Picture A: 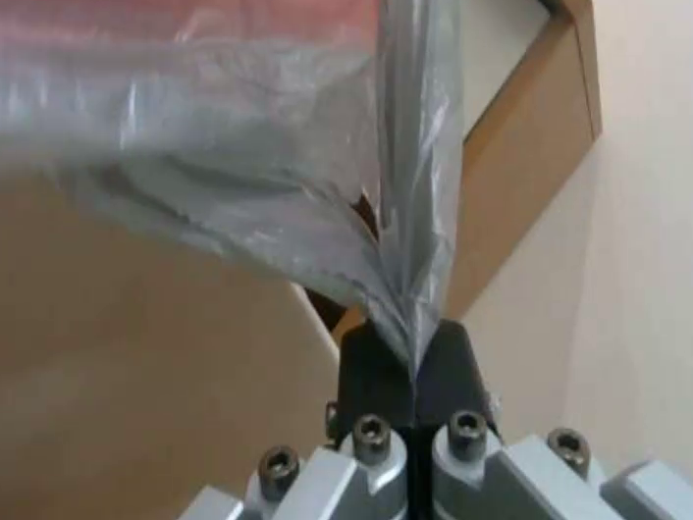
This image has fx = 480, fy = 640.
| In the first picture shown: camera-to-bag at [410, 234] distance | 11.4 cm |
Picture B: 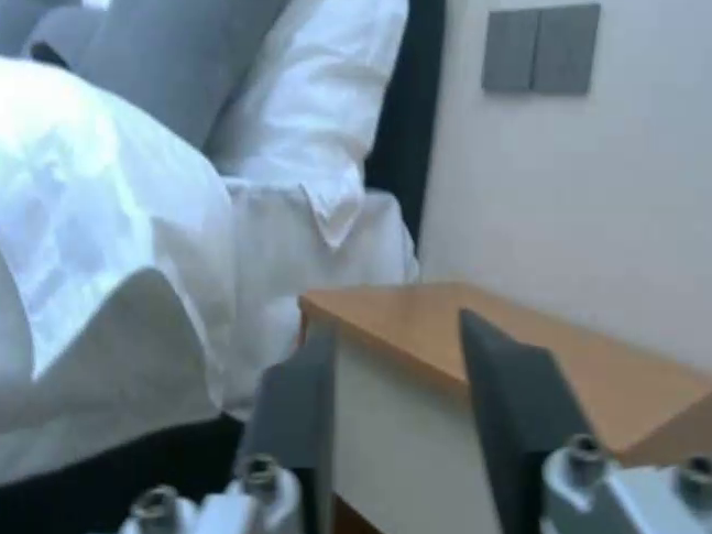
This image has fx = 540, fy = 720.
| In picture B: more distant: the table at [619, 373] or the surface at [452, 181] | The surface at [452, 181] |
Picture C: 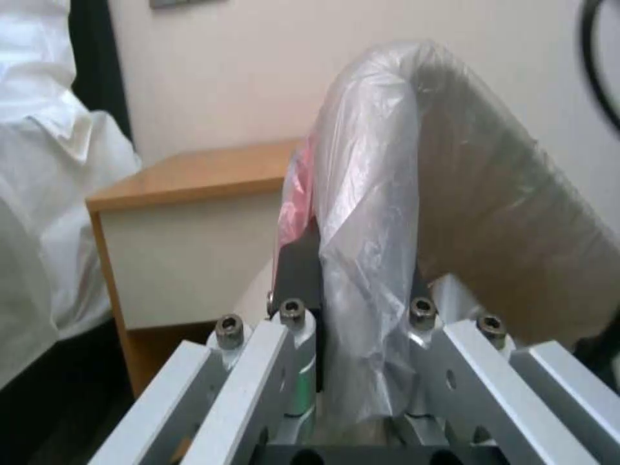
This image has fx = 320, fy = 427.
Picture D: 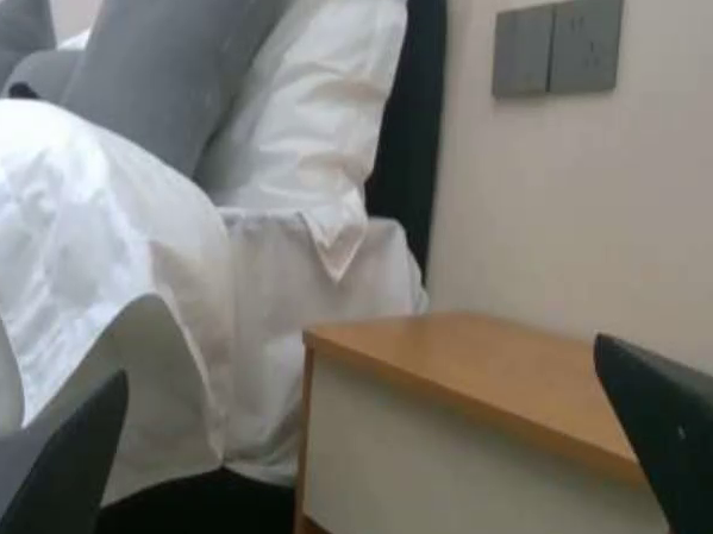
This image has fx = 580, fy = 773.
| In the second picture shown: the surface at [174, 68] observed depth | 74.0 cm |
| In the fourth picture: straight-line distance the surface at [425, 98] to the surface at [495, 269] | 22.8 cm |
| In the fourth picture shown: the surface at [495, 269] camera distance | 88.2 cm |
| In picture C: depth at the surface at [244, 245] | 46.2 cm |
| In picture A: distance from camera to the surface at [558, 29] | 29.2 cm |
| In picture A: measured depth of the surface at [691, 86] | 53.1 cm |
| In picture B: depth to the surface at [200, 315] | 51.7 cm |
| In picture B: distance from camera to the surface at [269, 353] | 73.2 cm |
